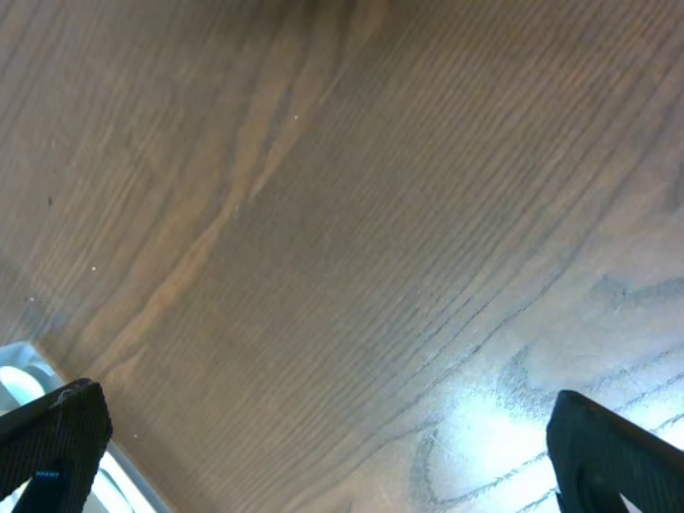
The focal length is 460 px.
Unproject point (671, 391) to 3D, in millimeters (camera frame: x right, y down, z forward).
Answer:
(173, 71, 248)

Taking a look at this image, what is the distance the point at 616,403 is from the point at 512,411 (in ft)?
0.18

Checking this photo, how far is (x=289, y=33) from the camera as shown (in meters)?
0.27

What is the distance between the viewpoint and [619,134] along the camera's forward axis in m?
0.23

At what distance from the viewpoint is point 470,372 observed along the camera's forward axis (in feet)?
0.91

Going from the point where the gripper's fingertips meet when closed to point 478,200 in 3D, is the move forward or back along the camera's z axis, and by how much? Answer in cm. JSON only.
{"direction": "forward", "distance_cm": 16.3}

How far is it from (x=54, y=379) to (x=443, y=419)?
1.024 ft

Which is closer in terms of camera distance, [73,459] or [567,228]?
[73,459]

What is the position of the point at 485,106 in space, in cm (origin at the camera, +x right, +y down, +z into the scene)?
(7.6, -8.0, 24.9)

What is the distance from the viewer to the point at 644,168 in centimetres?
23.3

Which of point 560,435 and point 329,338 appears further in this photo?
point 329,338

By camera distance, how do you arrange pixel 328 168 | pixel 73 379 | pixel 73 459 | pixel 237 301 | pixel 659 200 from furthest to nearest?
pixel 73 379
pixel 237 301
pixel 328 168
pixel 659 200
pixel 73 459

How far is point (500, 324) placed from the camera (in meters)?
0.27

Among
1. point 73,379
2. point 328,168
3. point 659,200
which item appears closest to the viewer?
point 659,200

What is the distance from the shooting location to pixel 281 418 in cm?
31.9

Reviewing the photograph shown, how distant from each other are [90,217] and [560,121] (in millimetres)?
318

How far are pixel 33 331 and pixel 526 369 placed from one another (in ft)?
1.24

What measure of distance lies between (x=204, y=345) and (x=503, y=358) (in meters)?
0.20

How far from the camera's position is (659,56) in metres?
0.22

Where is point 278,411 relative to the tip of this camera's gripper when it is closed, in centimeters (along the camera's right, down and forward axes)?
(-4.0, 7.3, 22.4)

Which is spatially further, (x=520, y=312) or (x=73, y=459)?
(x=520, y=312)

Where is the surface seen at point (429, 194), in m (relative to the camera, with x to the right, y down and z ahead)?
(0.049, -0.035, 0.265)

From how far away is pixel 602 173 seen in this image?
239mm

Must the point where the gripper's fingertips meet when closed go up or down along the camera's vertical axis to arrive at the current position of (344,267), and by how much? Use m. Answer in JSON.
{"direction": "up", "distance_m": 0.028}

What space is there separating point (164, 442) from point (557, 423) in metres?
0.34

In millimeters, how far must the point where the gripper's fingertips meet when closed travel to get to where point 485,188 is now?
195

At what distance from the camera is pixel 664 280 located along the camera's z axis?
239 mm
